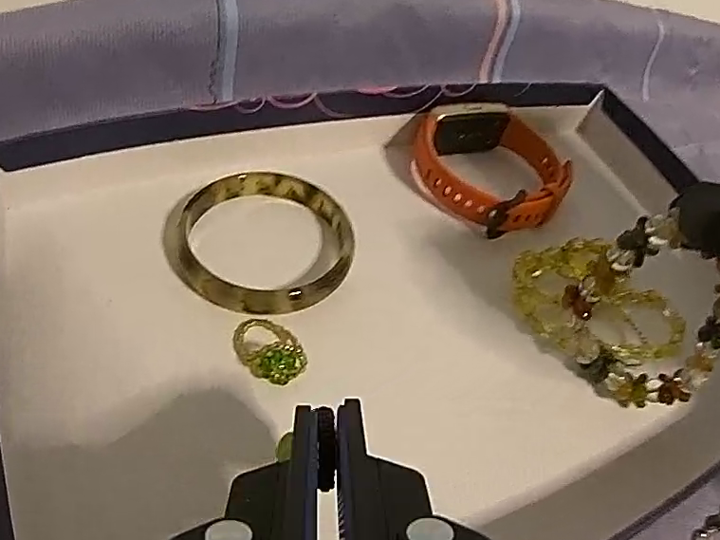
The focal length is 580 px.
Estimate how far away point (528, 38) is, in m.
0.329
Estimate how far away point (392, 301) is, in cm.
19.8
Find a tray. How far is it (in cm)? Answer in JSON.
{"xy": [116, 417], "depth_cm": 15.6}
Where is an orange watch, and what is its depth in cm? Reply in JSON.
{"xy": [479, 125], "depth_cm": 24.8}
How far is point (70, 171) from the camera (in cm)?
20.0
